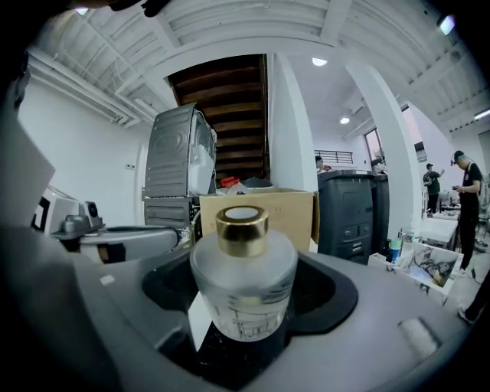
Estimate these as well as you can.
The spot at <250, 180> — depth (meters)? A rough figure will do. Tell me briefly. 1.4 metres or so.
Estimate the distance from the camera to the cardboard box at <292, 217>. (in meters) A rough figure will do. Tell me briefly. About 0.5 metres.
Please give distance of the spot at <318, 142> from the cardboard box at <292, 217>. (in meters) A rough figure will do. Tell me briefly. Looks like 6.5 metres.
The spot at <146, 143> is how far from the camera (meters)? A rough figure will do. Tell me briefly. About 2.0 metres from the camera.
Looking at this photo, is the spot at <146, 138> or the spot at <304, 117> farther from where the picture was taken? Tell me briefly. The spot at <146, 138> is deeper.
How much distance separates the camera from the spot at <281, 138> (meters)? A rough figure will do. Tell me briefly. Depth: 1.1 metres.
